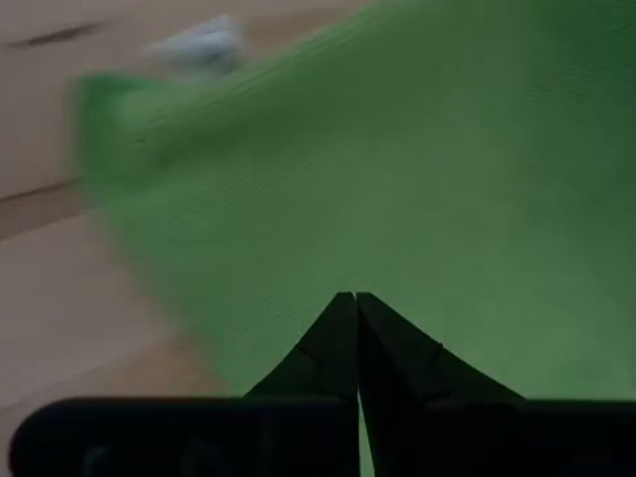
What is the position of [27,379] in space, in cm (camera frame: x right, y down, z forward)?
(-8.5, 4.1, 12.4)

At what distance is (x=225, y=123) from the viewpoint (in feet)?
0.43

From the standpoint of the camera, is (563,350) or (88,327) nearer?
(88,327)

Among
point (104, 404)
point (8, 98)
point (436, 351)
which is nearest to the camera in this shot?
point (104, 404)

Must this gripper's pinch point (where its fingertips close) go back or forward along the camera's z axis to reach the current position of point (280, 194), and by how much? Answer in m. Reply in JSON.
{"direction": "forward", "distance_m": 0.031}

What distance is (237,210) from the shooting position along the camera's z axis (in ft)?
0.45

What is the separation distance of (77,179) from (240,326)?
0.07 metres

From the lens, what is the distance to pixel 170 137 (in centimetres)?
12.7

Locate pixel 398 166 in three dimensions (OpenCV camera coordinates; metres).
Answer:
(0.028, -0.025, 0.151)

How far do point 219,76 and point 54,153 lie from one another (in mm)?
52

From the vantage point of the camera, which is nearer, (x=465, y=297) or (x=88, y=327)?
(x=88, y=327)

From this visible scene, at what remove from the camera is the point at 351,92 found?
5.63 inches

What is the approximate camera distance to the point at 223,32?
12.9 cm

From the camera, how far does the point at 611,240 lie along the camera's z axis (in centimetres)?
17.8

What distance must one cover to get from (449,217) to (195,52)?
103 millimetres

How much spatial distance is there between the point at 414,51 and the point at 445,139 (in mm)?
33

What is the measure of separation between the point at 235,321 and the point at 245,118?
6.5 cm

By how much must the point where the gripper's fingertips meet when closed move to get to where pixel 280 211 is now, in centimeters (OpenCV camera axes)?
(-2.3, -2.9, 3.2)

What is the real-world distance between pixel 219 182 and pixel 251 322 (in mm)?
47

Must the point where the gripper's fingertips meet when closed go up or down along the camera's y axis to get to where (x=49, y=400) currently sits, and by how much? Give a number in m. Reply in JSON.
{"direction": "down", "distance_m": 0.028}

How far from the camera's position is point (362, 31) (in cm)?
14.1

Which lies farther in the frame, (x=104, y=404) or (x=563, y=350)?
(x=563, y=350)

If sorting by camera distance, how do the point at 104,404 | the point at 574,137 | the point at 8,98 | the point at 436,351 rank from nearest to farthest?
1. the point at 104,404
2. the point at 436,351
3. the point at 8,98
4. the point at 574,137

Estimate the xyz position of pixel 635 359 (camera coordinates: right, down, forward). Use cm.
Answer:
(14.3, 5.4, 19.0)

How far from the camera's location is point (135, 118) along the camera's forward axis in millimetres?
124

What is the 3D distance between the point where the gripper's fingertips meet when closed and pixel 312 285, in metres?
0.04

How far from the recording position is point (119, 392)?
131 millimetres
